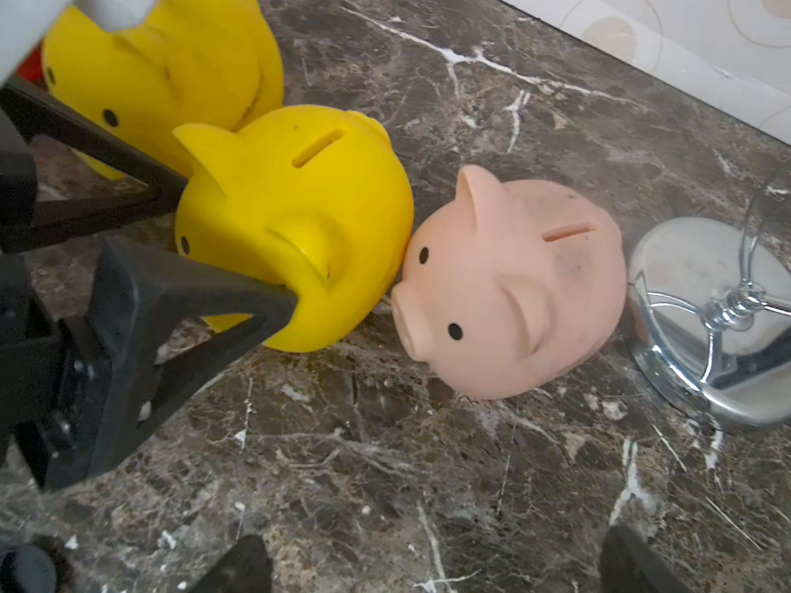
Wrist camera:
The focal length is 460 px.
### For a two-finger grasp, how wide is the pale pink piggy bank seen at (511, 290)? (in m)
The pale pink piggy bank seen at (511, 290) is approximately 0.100 metres in width.

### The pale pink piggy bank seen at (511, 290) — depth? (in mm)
From where the picture was taken, the pale pink piggy bank seen at (511, 290) is about 189 millimetres away.

